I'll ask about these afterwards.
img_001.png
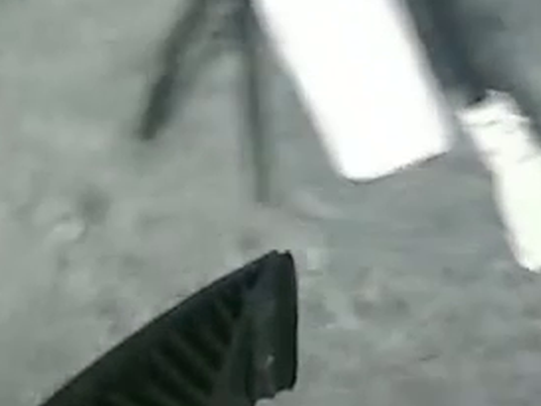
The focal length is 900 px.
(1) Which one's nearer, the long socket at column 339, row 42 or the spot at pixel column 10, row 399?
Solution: long socket at column 339, row 42
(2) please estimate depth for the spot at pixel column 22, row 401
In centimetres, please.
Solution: 25
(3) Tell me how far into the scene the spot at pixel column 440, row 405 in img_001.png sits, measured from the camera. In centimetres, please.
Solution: 24
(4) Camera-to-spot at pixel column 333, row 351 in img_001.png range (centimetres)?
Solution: 24
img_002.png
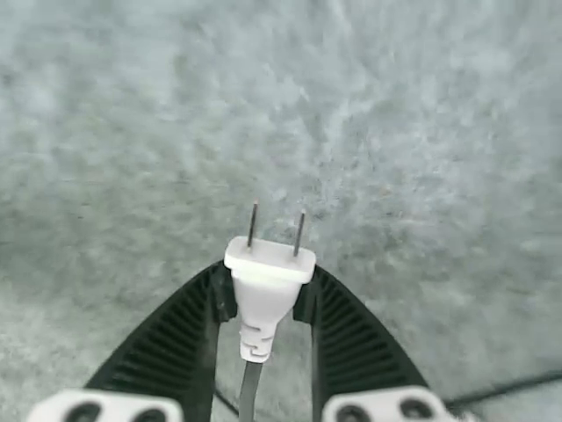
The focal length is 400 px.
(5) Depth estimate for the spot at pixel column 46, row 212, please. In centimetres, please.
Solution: 18
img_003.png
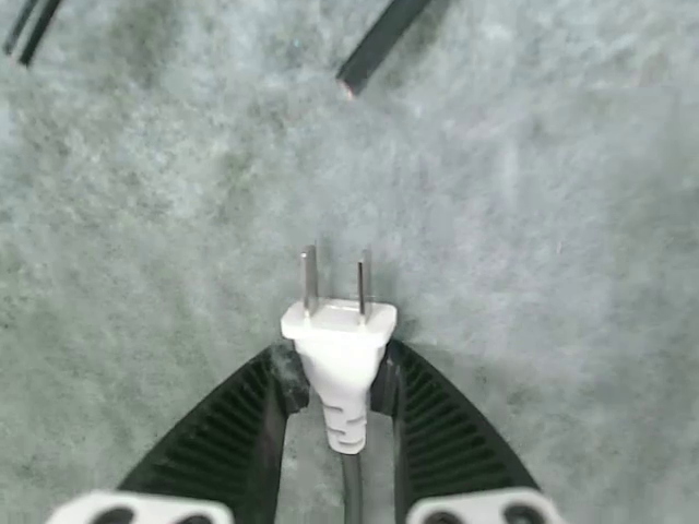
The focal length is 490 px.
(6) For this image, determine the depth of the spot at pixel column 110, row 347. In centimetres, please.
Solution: 13
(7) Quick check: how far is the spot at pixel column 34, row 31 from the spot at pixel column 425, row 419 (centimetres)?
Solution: 11
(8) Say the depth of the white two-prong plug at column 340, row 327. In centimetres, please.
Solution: 11
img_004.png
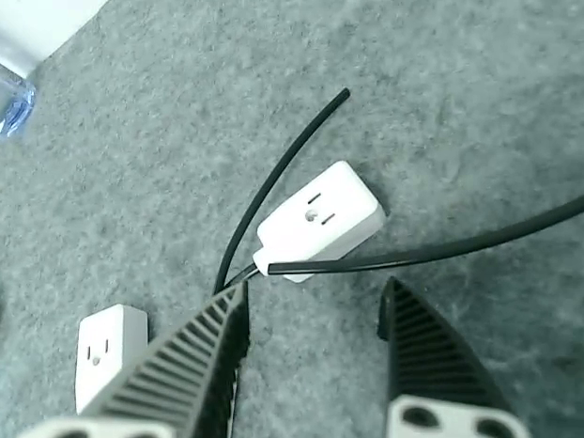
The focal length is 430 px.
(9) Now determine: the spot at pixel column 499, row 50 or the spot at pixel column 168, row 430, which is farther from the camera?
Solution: spot at pixel column 499, row 50
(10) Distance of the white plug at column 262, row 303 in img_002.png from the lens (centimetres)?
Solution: 12
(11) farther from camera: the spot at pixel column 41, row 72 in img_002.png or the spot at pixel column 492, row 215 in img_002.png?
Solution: spot at pixel column 492, row 215 in img_002.png
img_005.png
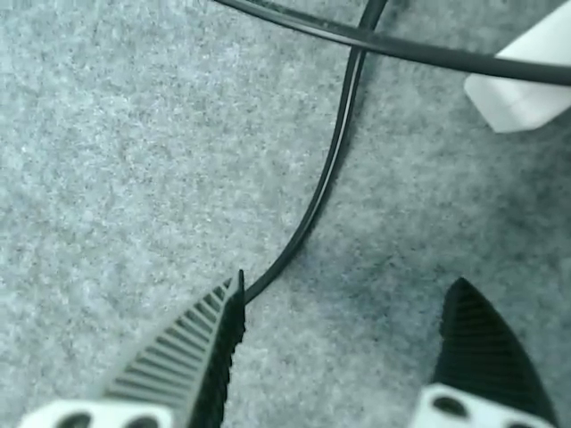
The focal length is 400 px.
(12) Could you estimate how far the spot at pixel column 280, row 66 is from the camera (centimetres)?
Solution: 16
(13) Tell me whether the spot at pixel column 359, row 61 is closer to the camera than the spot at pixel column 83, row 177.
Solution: yes
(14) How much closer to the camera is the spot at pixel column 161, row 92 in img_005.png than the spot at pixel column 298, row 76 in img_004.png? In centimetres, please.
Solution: 7
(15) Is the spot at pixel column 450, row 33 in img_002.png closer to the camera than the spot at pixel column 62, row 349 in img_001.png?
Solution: yes
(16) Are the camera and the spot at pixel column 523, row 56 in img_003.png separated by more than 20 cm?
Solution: no
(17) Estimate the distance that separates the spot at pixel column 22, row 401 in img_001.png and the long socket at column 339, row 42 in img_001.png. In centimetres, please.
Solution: 14
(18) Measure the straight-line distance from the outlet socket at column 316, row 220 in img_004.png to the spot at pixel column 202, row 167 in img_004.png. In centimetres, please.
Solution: 10
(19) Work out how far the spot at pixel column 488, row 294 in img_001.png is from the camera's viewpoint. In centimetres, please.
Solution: 22
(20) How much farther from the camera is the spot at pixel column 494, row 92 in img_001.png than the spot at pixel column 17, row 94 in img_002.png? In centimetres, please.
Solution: 4
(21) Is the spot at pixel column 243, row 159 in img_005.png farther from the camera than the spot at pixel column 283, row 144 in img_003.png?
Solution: yes
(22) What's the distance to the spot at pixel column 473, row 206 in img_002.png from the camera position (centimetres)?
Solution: 18
